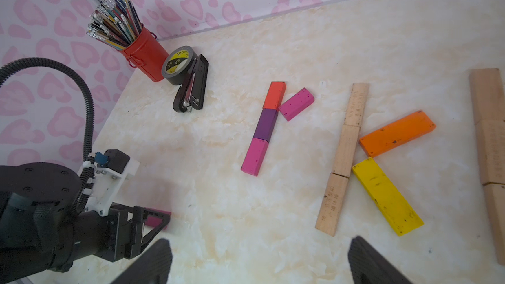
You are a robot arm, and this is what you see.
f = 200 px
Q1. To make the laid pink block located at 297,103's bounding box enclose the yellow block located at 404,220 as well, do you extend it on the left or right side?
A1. right

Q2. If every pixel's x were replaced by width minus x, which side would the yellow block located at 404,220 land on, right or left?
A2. left

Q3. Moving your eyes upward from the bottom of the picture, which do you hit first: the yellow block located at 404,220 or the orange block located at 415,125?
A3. the yellow block

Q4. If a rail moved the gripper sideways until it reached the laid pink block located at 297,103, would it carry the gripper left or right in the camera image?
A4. right

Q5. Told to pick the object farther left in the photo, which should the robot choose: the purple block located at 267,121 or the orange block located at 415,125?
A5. the purple block

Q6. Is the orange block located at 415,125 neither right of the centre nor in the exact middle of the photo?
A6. no

